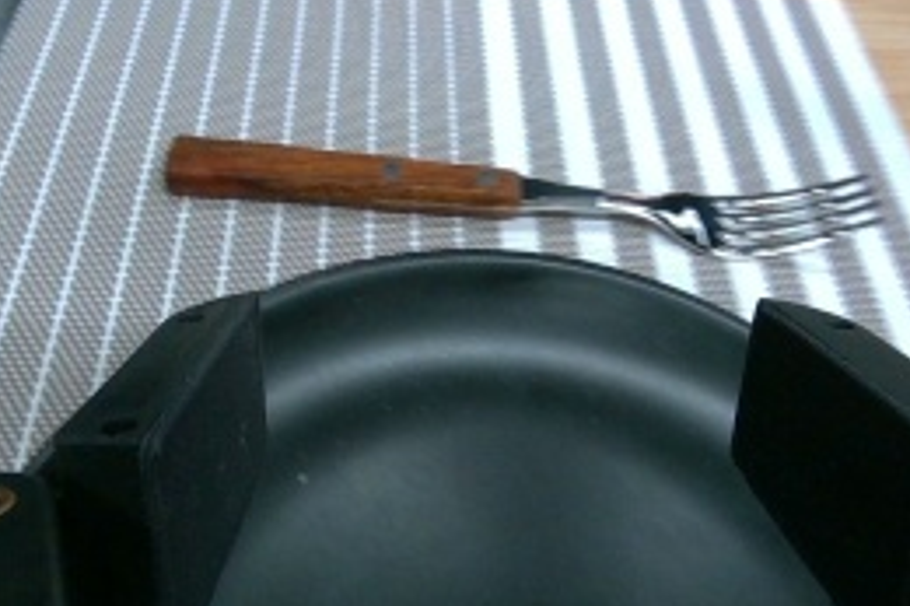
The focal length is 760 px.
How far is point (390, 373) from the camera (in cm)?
17.4
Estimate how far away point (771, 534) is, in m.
0.169
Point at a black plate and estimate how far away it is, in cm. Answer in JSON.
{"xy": [512, 579], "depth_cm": 16.1}
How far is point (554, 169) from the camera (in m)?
0.236
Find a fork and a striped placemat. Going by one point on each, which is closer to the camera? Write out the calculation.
Fork: at (782, 222), depth ~ 23.7 cm
Striped placemat: at (589, 78), depth ~ 26.2 cm
Comparison: 23.7 < 26.2
Closer to the camera: fork
